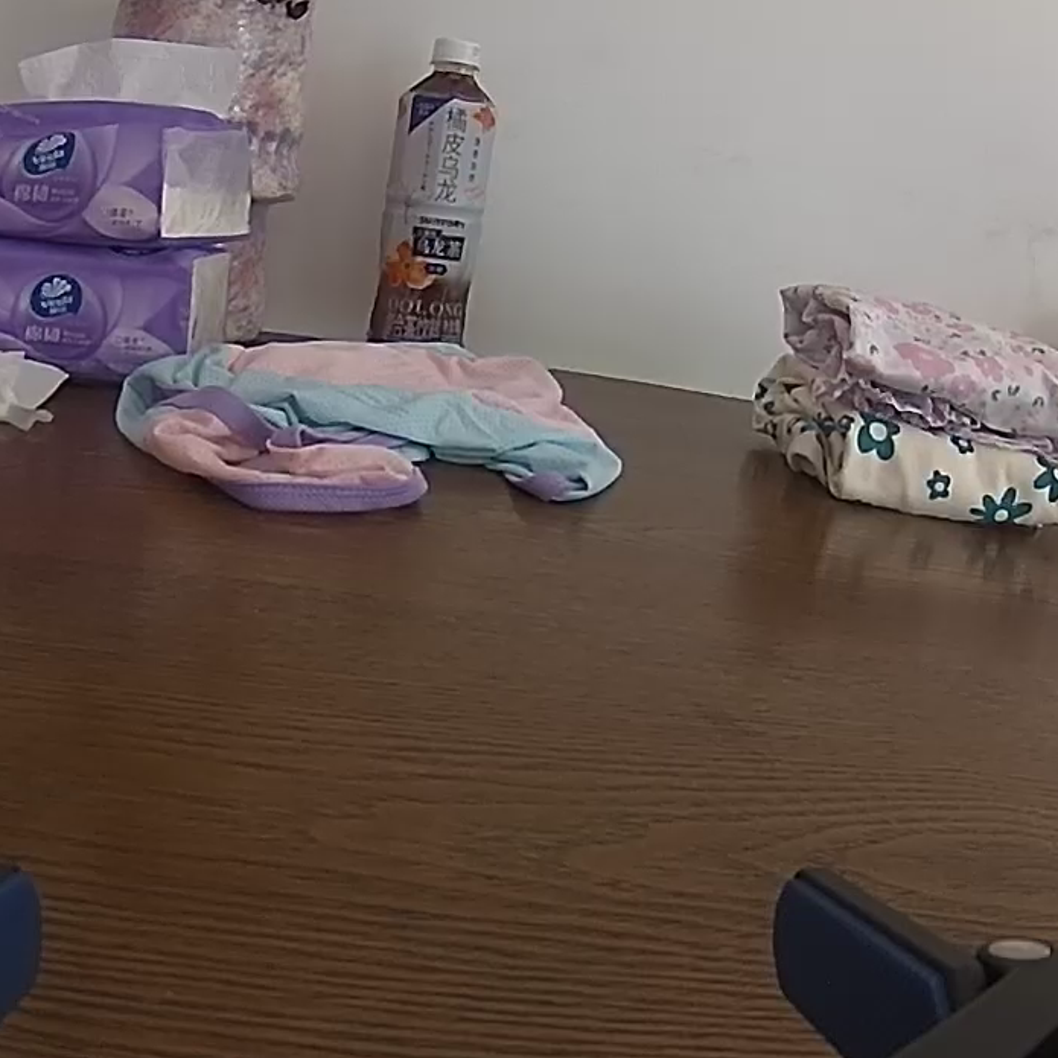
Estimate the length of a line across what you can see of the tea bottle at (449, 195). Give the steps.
Physical size: about 6.2 cm
Edge pixels: (387, 187), (485, 200)
Size in the image = sqrt((485 - 387)^2 + (200 - 187)^2) = 99 px
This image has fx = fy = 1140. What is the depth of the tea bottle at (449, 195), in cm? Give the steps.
Distance = focal length * physical size / size in the image = 1140 * 6.2 / 99 = 71.4 cm
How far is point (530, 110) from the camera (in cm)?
71.5
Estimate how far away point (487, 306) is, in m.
0.77
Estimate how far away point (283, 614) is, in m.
0.33
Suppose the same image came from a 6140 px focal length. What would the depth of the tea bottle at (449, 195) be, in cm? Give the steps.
Distance = focal length * physical size / size in the image = 6140 * 6.2 / 99 = 384.5 cm
